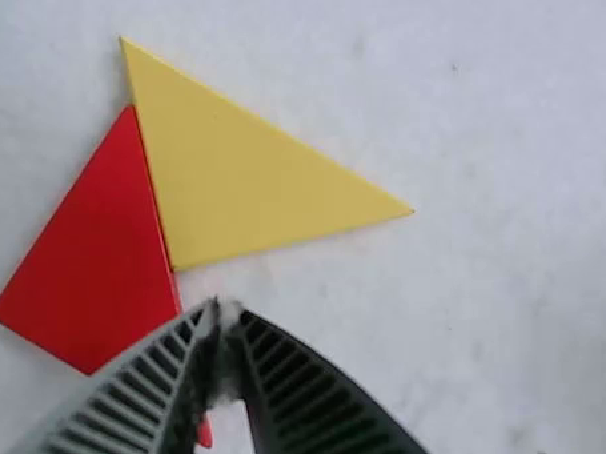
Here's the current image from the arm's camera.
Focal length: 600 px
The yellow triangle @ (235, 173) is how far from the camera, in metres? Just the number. 0.154
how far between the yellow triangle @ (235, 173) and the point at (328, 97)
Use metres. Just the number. 0.034
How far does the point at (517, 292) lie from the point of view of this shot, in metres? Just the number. 0.168
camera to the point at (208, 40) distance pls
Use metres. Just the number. 0.162
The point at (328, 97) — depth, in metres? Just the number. 0.164
